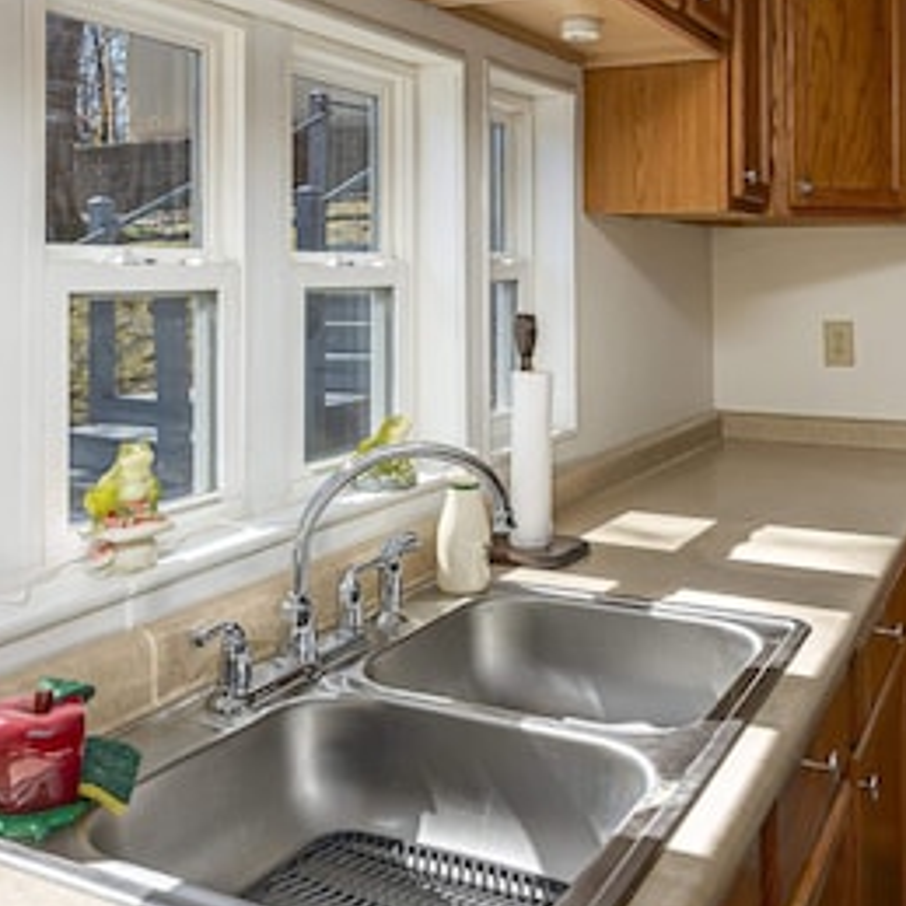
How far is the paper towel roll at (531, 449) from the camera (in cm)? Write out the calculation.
Opposite edges: (531, 369), (531, 550)
Actual size ~ 30.9 cm
Size in the image = 550 - 369 = 181 px
Focal length ~ 1140 px
Depth = focal length * actual size / size in the image = 1140 * 30.9 / 181 = 194.6 cm
